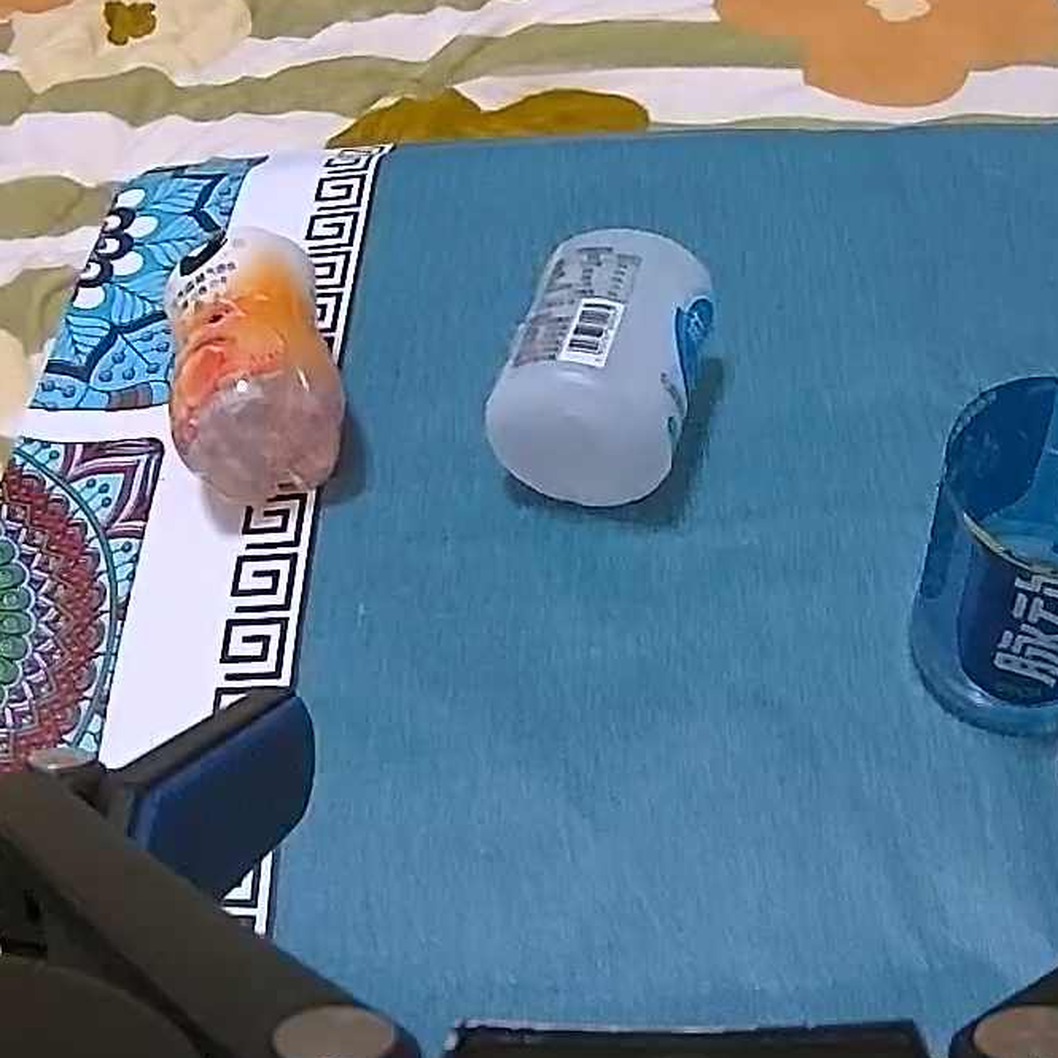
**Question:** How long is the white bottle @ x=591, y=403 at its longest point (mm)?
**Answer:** Roughly 91mm at its longest.

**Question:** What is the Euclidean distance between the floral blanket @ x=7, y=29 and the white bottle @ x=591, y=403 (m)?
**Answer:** Close to 0.983m.

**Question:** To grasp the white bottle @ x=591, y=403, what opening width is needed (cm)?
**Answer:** About 5.7cm, judging by the image.

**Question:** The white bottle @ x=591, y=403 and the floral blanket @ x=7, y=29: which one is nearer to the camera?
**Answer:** The white bottle, I think.

